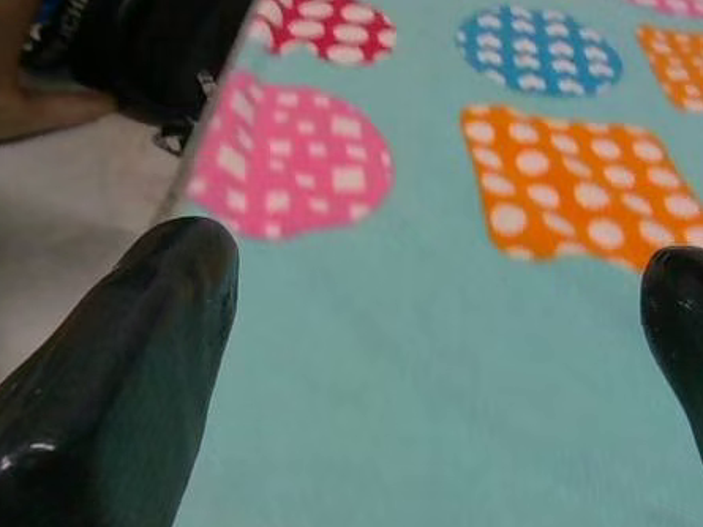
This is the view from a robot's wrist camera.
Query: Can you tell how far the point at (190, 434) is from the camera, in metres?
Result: It's about 0.086 metres away.
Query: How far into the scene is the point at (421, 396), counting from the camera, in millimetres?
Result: Looks like 264 millimetres.
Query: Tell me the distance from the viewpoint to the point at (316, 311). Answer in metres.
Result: Its depth is about 0.291 metres.
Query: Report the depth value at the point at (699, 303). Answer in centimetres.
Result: Looks like 8.3 centimetres.
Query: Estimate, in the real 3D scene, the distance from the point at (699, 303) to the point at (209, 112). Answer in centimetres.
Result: My estimate is 34.6 centimetres.
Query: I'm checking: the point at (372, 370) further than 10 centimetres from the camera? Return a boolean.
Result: True
